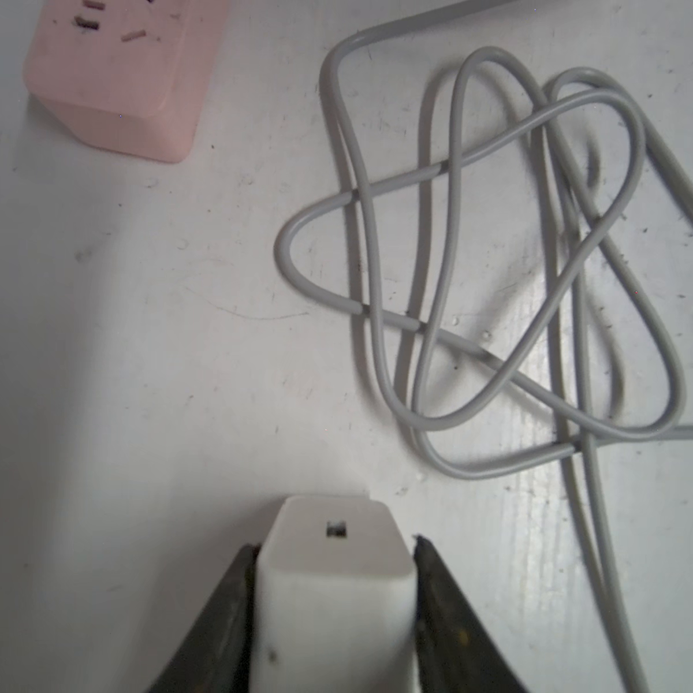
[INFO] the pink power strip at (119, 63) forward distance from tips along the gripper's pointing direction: 7.5 cm.
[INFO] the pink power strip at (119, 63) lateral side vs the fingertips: Left.
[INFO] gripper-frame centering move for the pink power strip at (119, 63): Left: 6.3 cm / up: 10.4 cm.
